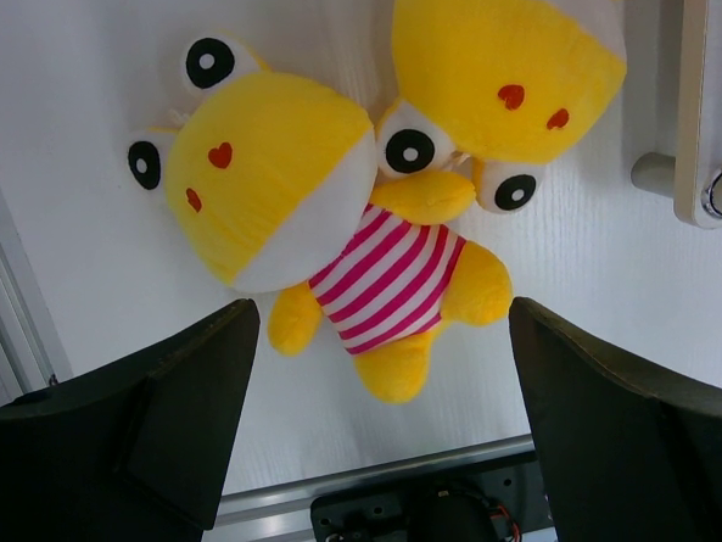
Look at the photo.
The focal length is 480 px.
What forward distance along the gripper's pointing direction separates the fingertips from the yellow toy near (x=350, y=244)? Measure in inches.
2.7
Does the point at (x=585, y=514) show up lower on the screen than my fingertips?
yes
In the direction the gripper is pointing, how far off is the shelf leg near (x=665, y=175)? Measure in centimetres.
13.6
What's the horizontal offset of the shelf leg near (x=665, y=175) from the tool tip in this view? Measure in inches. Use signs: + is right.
+6.6
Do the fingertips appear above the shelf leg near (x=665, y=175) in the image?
no
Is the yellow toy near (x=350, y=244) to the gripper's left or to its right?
left
